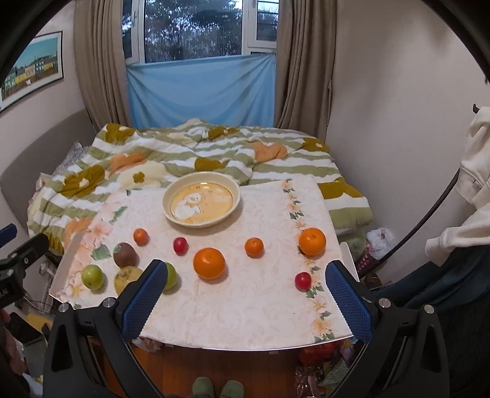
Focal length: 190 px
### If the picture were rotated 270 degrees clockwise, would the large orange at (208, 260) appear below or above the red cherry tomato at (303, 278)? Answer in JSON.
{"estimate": "below"}

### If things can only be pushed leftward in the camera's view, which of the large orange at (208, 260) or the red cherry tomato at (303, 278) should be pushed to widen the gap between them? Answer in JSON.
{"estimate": "the large orange"}

